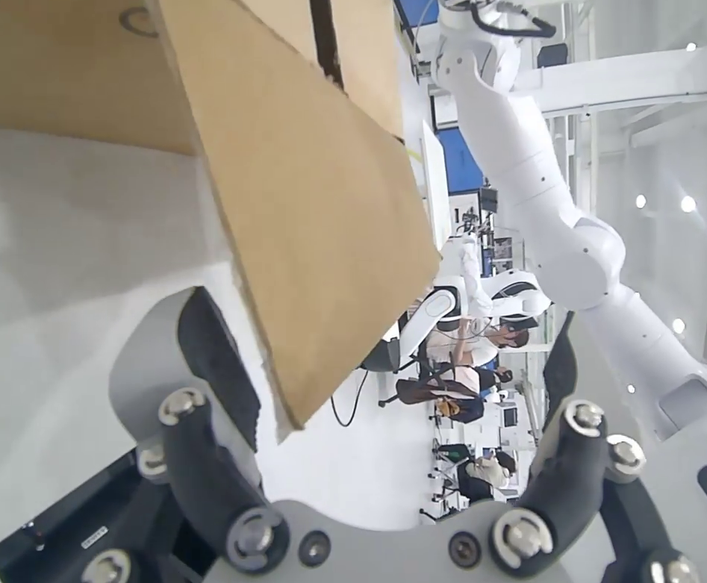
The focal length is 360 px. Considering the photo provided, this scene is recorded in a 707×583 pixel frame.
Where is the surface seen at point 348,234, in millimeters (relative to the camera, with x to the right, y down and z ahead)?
(-2, -24, 155)

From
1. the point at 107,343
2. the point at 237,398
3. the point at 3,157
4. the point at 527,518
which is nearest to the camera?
the point at 527,518

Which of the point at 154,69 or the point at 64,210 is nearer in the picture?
the point at 154,69

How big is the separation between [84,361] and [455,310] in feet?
6.23

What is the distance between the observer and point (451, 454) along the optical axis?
4500 millimetres

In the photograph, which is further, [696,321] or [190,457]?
[696,321]

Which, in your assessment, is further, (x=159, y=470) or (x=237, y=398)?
(x=237, y=398)

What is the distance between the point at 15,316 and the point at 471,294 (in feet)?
6.01

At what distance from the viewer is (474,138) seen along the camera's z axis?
45.6 cm

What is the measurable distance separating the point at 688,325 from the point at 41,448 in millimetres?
6695

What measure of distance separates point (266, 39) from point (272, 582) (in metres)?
0.15

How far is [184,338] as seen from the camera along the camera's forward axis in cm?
9.3

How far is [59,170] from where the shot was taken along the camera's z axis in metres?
0.21

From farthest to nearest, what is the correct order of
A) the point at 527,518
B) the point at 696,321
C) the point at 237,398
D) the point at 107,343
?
1. the point at 696,321
2. the point at 107,343
3. the point at 237,398
4. the point at 527,518

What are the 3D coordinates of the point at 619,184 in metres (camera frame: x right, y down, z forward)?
(4.471, -1.820, 5.538)

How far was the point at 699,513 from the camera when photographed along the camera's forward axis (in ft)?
0.85

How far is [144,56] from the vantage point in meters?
0.14

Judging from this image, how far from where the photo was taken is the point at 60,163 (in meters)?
0.21

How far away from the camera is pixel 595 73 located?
14.339 feet

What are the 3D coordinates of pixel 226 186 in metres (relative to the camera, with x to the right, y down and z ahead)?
(-0.030, -0.025, 0.089)

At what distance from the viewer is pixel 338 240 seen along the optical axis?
143 mm

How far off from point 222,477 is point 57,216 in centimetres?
21.6

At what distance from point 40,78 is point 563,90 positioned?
239.98 inches
